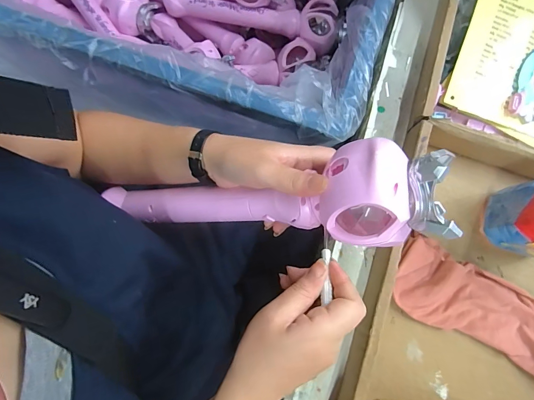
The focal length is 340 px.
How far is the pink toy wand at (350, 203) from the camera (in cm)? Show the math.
Endpoints: (100, 194), (433, 191)
Physical span: about 31.5 cm
Span in the image = sqrt((433 - 100)^2 + (194 - 191)^2) = 333 px
Depth = focal length * physical span / span in the image = 340 * 31.5 / 333 = 32.2 cm
